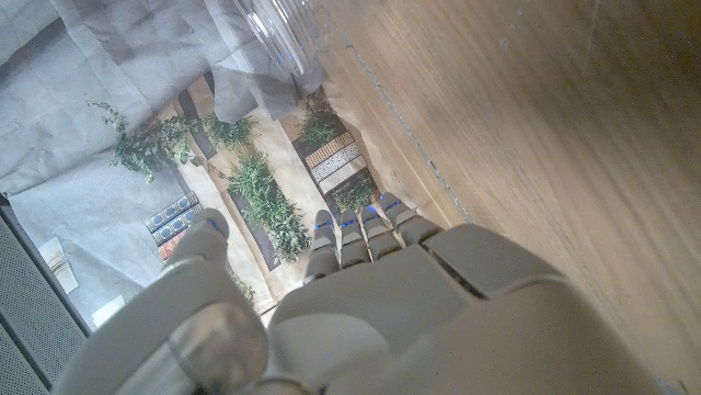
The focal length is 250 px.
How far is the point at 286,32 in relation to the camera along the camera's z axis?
0.148m

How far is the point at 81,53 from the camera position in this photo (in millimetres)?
589

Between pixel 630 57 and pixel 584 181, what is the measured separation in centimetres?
6.0

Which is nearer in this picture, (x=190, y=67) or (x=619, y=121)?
(x=619, y=121)

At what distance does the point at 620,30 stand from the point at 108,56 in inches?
34.46

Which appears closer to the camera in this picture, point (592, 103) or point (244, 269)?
point (592, 103)

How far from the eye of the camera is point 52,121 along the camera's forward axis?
62.1 centimetres

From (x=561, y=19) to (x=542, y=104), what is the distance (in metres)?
0.036

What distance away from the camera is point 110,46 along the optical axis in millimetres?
589

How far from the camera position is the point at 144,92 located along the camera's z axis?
2.011ft

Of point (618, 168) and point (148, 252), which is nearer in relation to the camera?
point (618, 168)

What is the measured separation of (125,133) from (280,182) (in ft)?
1.390

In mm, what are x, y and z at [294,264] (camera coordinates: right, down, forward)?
(-117, 131, 565)

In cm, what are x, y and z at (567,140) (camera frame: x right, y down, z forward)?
(10.4, -2.7, 11.5)

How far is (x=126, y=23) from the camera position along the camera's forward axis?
0.587 metres

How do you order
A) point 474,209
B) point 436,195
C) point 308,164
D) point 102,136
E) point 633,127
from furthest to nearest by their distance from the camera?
1. point 102,136
2. point 308,164
3. point 436,195
4. point 474,209
5. point 633,127

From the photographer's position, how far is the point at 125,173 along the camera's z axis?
0.582 m

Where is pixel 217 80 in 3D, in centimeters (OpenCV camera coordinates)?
(-31.2, -27.5, 60.1)

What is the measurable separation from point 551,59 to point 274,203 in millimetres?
537

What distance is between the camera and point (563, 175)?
0.129 meters

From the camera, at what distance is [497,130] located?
0.506 ft

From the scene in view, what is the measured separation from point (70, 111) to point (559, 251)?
978 mm

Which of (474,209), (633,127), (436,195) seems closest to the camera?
(633,127)
